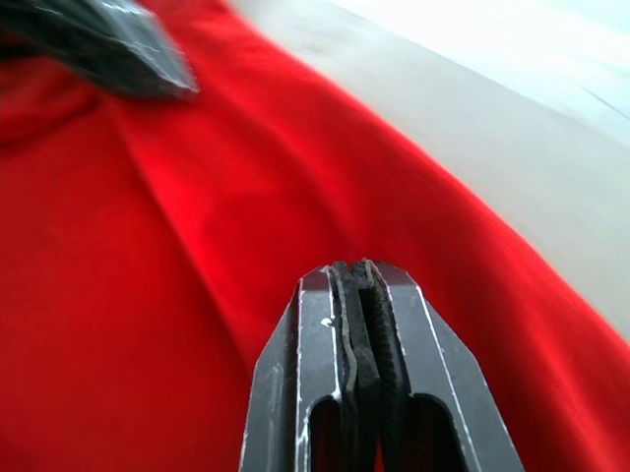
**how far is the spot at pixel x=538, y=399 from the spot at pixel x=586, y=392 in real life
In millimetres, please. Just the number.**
11

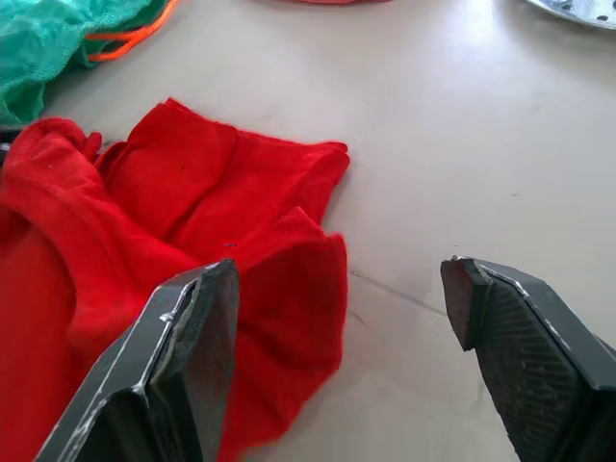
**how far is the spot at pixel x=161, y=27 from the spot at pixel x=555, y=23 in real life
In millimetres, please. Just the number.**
324

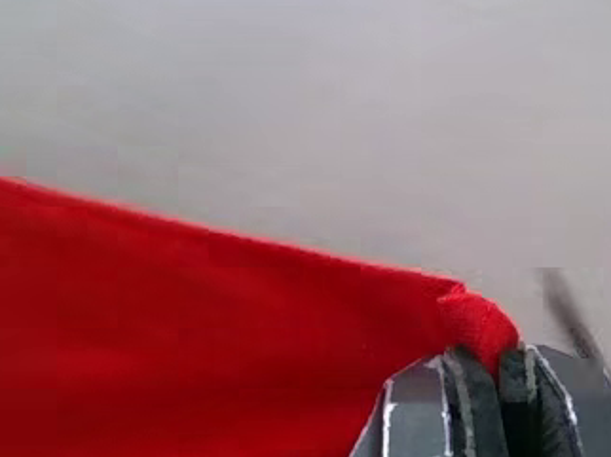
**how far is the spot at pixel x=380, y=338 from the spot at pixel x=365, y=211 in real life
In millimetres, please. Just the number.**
47

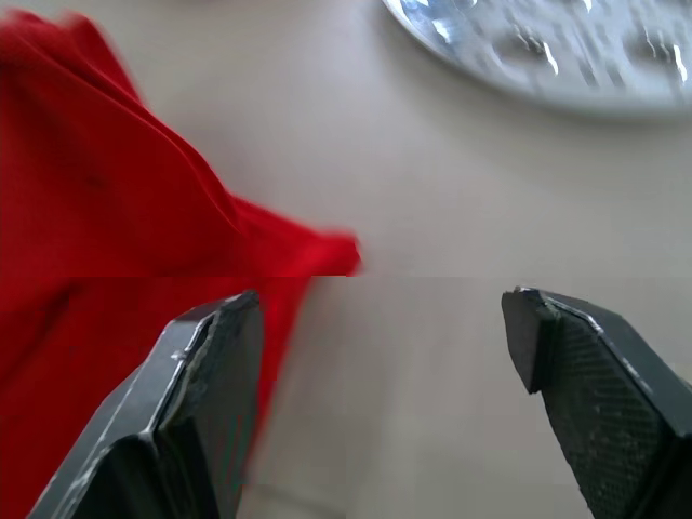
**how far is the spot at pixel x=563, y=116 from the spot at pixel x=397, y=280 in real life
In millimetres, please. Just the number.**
98

